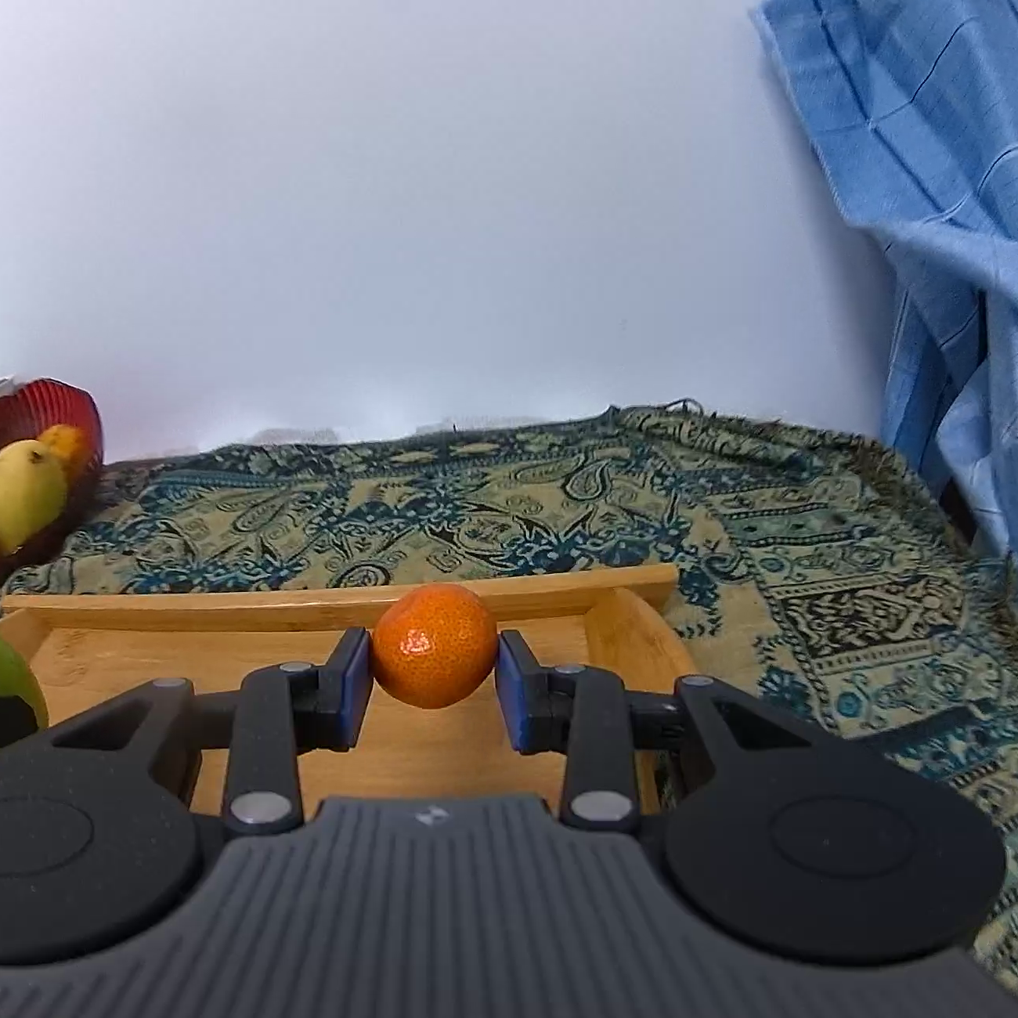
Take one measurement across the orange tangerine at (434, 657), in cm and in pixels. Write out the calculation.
Real size ≈ 3.1 cm
Opposite edges: (434, 584), (434, 709)
Size in the image = 709 - 584 = 125 px
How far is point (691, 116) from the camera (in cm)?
40.0
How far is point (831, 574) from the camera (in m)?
0.26
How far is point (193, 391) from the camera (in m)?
0.59
